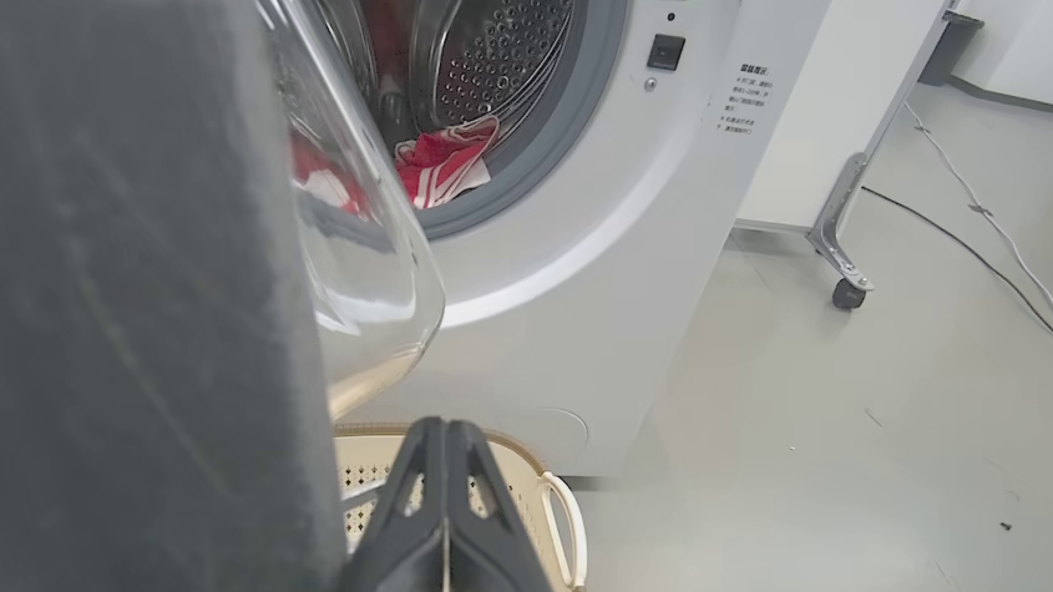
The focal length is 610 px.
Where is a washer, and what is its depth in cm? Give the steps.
Pixel: (573, 246)
Opposite edges: (519, 122), (736, 214)
Span in the image = sqrt((736 - 519)^2 + (214 - 122)^2) = 236 px
Actual span ≈ 18.1 cm
Distance from the camera = focal length * actual span / span in the image = 610 * 18.1 / 236 = 46.8 cm
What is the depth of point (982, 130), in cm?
224.0
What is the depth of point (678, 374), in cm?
89.6
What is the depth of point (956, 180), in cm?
175.5
